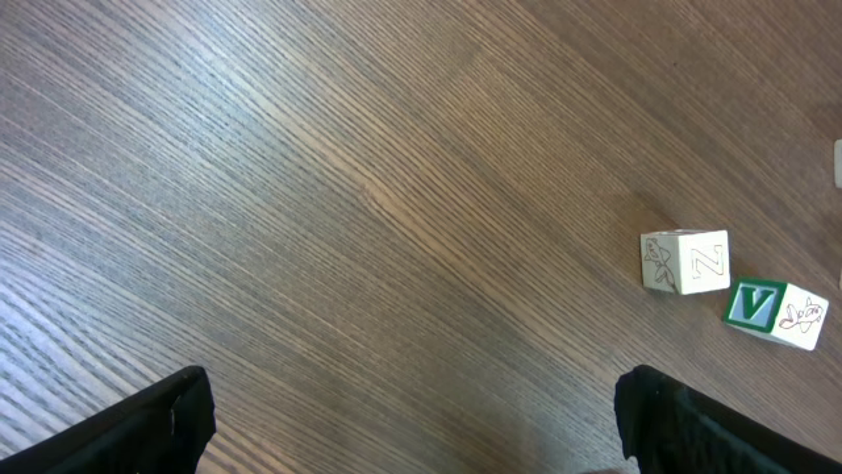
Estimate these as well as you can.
Q1. In this wrist-cam shot, is the cube at pixel 682,254 on the left or the right side of the fingers?
A1. right

Q2. From the fingertips, how far forward (along the gripper axis) is the cube at pixel 682,254, in cm? Round it. Number only.
A2. 12

